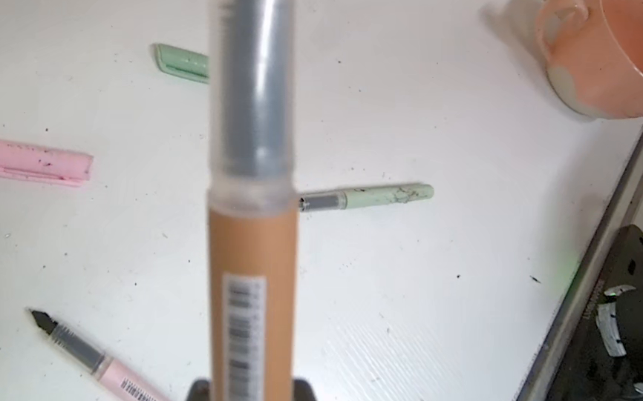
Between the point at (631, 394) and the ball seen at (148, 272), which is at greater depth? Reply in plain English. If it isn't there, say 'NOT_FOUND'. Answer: NOT_FOUND
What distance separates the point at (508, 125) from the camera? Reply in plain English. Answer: The camera is 46 cm from the point at (508, 125).
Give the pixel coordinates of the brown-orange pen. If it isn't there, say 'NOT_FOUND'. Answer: (249, 300)
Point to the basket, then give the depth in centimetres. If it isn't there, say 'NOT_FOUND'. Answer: NOT_FOUND
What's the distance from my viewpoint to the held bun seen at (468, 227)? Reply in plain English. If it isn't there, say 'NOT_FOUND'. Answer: NOT_FOUND
